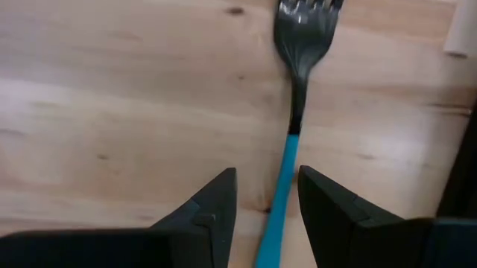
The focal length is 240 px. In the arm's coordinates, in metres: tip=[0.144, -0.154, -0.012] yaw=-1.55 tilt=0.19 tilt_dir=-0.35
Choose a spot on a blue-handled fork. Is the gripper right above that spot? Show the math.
Blue-handled fork: at (287, 167)
Spot straight below the gripper: (263, 170)
Offset right in the image ~ 0.010 m
Offset up in the image ~ 0.002 m
Image right, in the arm's axes = (cos(yaw), sin(yaw)) = (cos(-1.55), sin(-1.55)) = (0.021, -1.000)
Image up, in the arm's axes = (-sin(yaw), cos(yaw)) = (1.000, 0.021)
Move = offset right * image right + offset up * image up = 0.010 * (0.021, -1.000) + 0.002 * (1.000, 0.021) = (0.002, -0.010) m
Goal = tip + move = (0.144, -0.154) + (0.002, -0.010) = (0.146, -0.164) m
Length of the move = sqrt(0.002**2 + (-0.010)**2) = 0.010 m
Lined up (within 0.02 m)? 0.010 < 0.02, so yes
